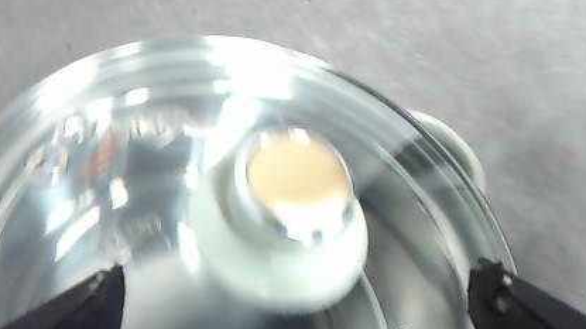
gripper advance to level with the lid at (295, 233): 3 inches
